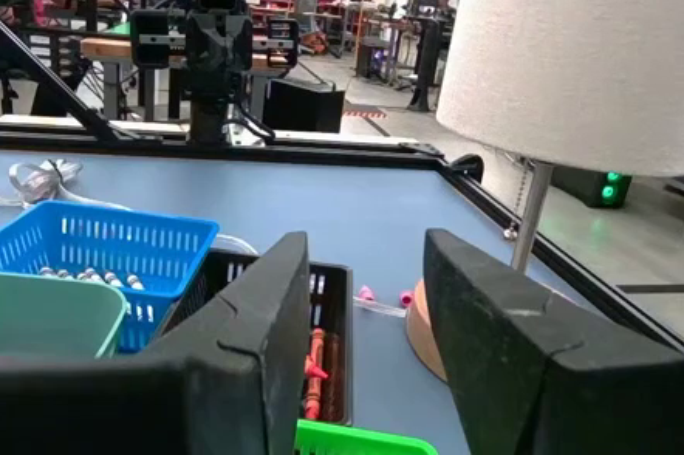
* **sideways and up-down gripper shift to the black tray at pixel (225,263) (cm; use signs: + is right and up):** -8, -14
* **TCP line-up move for the green tray at pixel (28,316) (cm; use signs: + is right and up):** -19, -14
* **forward distance from the jaw tips along the gripper's pointing direction to the green tray at pixel (28,316) (cm):** 17
* **jaw tip to the blue tray at pixel (73,237) distance (cm):** 39
* **jaw tips to the black tray at pixel (225,263) forward along the approach axis (cm):** 24
